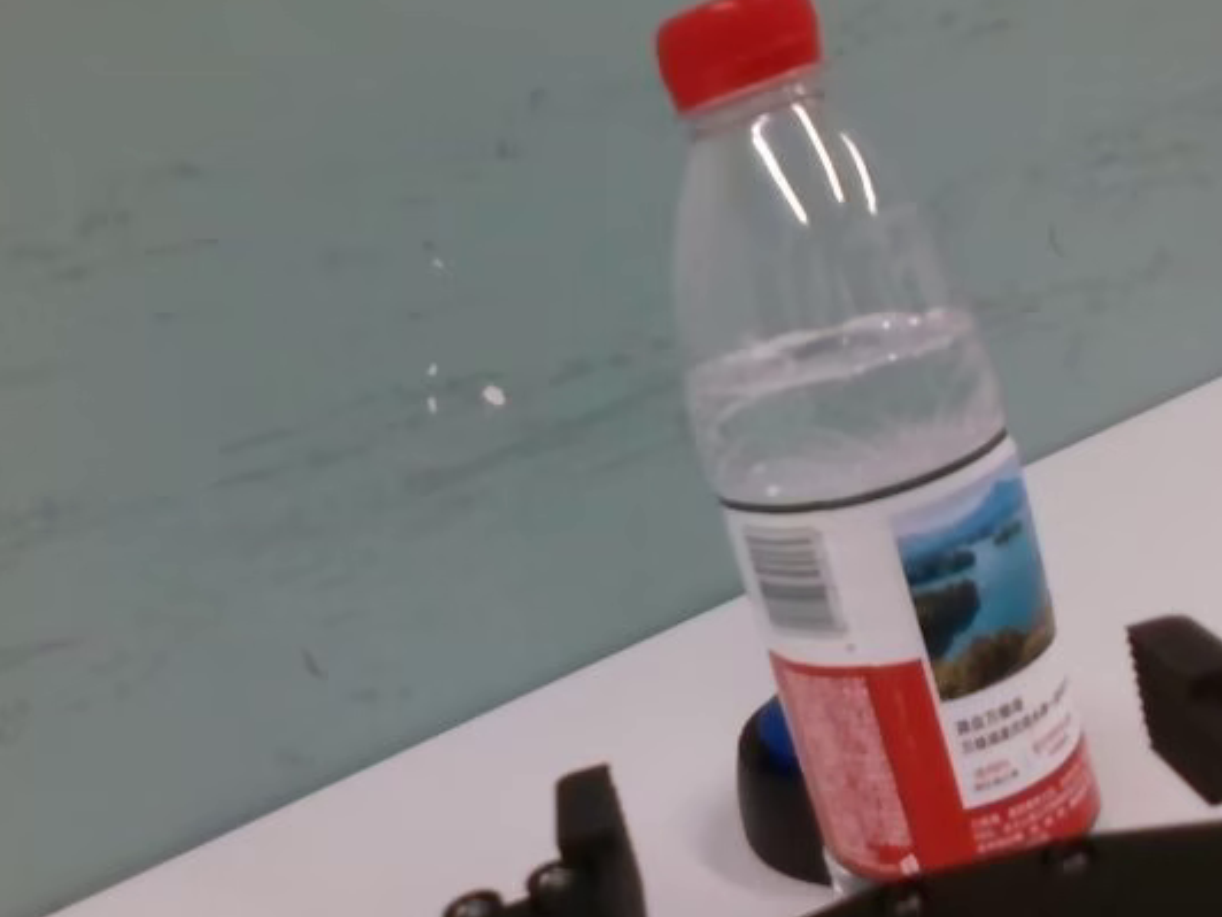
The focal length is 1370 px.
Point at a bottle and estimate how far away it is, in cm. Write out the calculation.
Pixel: (862, 469)
Endpoints: (706, 469), (995, 386)
Size in pixels = √((995 - 706)² + (469 - 386)²) = 301 px
Actual size ≈ 6.2 cm
Distance from the camera = focal length × actual size / size in pixels = 1370 × 6.2 / 301 = 28.2 cm
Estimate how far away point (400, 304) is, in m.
0.548
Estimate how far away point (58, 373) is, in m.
0.501
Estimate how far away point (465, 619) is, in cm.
57.5
